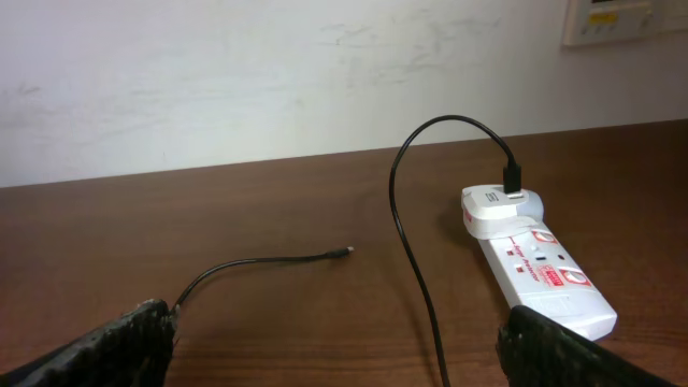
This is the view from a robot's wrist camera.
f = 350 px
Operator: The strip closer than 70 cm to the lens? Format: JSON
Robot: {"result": true}
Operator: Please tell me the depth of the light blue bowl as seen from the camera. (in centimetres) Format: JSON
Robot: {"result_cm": null}
